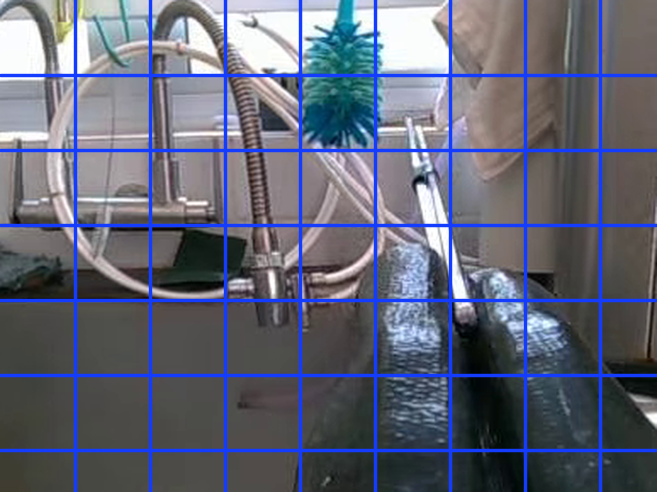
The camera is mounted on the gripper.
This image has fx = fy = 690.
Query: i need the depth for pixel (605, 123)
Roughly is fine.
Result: About 370 mm.
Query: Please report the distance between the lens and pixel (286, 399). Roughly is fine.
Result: About 615 mm.
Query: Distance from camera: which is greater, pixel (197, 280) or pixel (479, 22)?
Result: Pixel (197, 280).
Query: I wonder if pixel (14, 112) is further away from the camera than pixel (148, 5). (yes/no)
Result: Yes.
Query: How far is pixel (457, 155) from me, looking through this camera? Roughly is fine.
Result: About 594 mm.
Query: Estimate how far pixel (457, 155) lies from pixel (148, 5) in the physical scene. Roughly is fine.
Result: About 303 mm.
